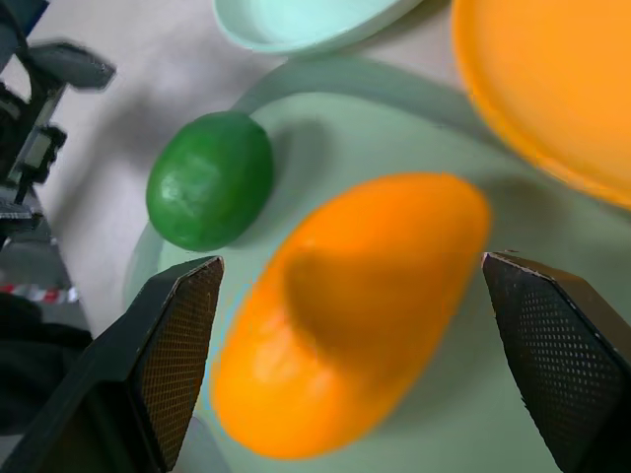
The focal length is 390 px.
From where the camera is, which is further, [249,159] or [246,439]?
[249,159]

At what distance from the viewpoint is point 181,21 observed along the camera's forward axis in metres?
0.304

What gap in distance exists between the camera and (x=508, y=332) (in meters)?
0.086

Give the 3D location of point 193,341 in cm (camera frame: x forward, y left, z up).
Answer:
(8.0, 2.4, -2.2)

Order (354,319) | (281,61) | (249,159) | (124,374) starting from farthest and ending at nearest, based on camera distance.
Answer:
(281,61) > (249,159) > (354,319) > (124,374)

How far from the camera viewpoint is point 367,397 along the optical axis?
0.108m

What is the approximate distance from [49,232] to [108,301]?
121mm

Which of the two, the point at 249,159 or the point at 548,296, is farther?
the point at 249,159

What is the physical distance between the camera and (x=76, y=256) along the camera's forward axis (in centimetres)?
28.8

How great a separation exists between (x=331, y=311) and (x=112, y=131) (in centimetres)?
27.9

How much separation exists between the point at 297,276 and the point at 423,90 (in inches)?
4.34

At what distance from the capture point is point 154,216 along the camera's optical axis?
18.1 centimetres

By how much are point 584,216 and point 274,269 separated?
0.104 metres

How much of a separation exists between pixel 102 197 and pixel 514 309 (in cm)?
29.1

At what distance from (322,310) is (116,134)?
27.0 cm

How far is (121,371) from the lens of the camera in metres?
0.056

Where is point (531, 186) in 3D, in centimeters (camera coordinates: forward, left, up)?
(13.8, -8.0, 1.8)

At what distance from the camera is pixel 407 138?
170mm

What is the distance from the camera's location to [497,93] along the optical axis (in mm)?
143

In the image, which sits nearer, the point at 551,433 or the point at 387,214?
the point at 551,433

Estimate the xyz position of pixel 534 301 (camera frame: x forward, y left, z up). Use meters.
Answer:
(0.077, -0.045, -0.013)

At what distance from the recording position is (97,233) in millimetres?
281

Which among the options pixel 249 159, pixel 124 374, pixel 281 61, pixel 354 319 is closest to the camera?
pixel 124 374
